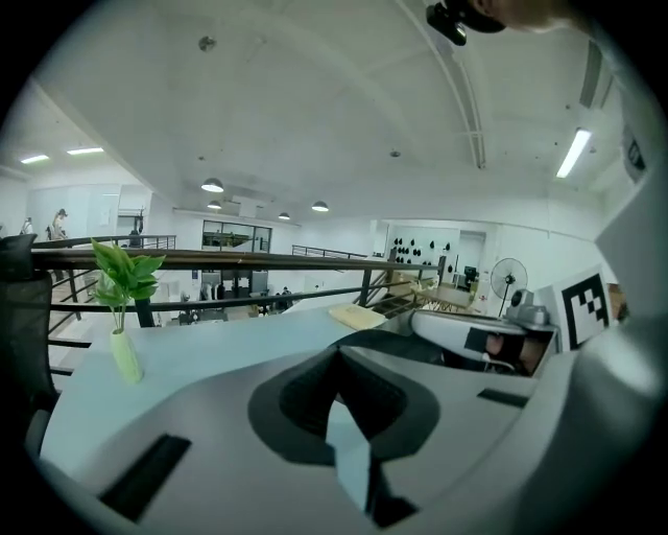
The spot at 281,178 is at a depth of 4.5 m.
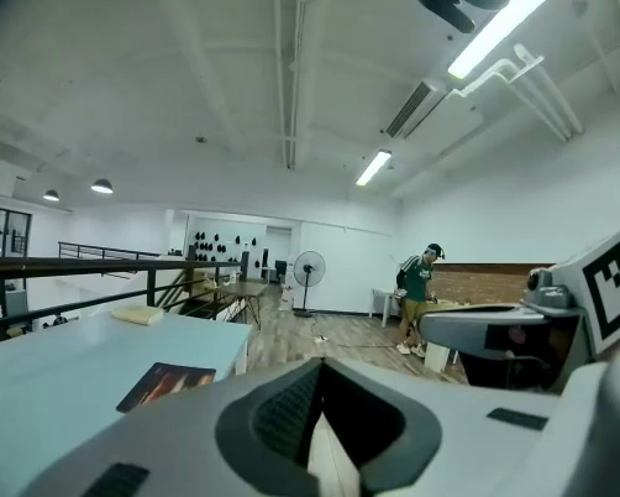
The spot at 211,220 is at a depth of 5.8 m.
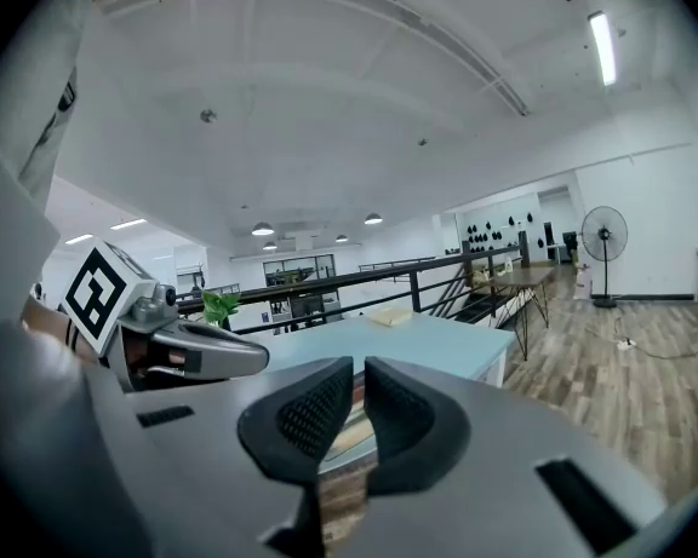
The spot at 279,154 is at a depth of 2.9 m.
